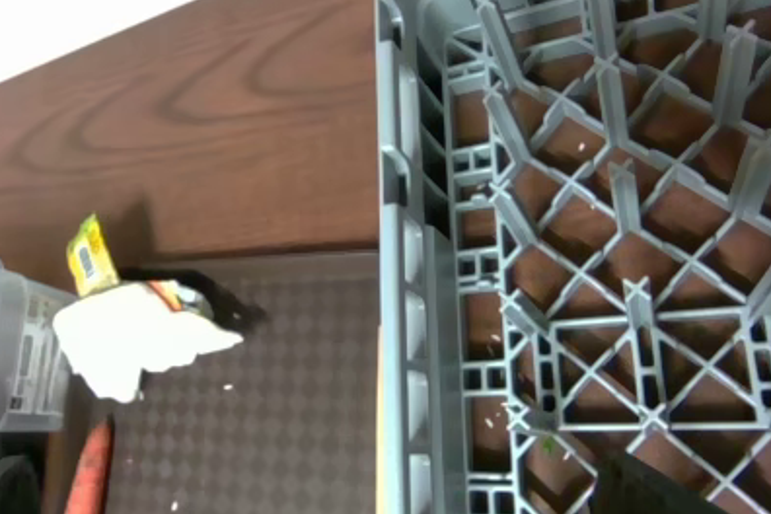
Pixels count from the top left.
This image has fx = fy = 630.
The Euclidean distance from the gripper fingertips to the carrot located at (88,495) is 426 millimeters.
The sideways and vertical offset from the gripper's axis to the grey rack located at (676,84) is 189 millimeters right and 25 millimeters up.
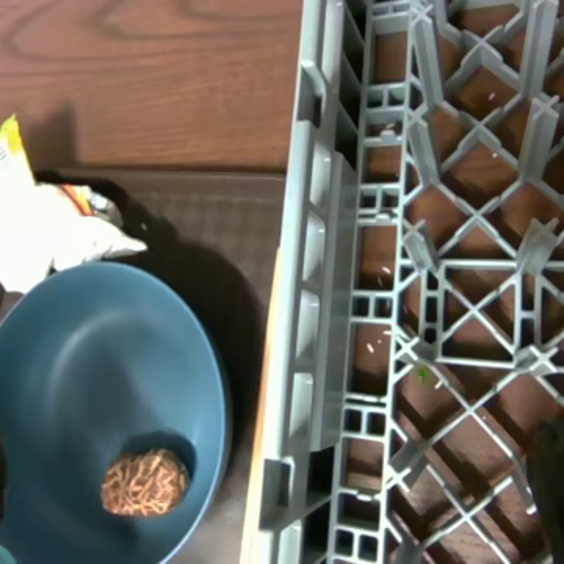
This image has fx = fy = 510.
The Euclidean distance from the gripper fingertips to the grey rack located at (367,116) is 275 millimeters.
